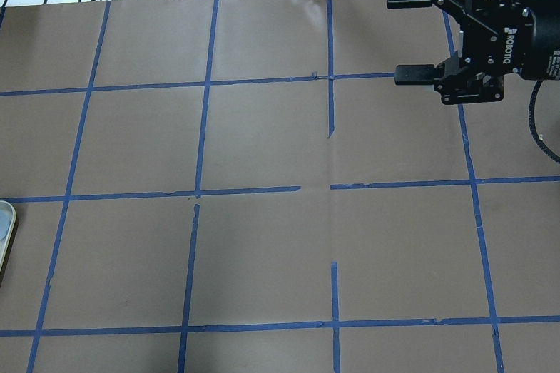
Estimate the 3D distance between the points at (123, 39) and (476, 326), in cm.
88.9
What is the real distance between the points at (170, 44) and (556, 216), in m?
0.819
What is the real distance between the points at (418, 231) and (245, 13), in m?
0.595
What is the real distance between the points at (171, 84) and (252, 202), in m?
0.316
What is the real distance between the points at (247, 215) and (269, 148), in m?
0.135
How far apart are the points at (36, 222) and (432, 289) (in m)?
0.700
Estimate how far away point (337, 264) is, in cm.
82.6
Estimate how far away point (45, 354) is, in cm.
79.3
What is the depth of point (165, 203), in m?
0.892
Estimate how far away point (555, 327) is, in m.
0.768
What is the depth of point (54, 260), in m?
0.860
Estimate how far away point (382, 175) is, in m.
0.887
